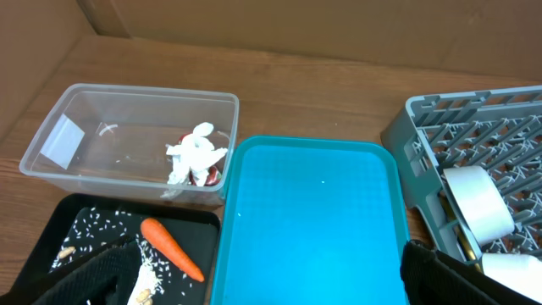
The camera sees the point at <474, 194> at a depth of 362 mm.
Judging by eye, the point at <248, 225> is 462 mm from the camera.
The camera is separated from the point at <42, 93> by 612 mm.
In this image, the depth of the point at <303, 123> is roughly 576 mm.
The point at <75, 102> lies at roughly 497 mm from the camera.
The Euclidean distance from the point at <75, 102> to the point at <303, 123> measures 432 mm.
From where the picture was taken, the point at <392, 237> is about 452 mm away.
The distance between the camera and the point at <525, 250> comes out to 434 mm.
